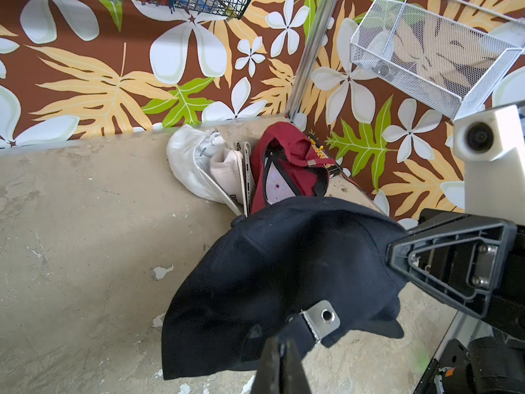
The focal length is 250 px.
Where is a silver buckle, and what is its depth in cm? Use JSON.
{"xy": [321, 318], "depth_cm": 13.8}
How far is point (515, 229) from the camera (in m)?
0.17
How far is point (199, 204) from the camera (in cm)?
49.7
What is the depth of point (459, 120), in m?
0.18
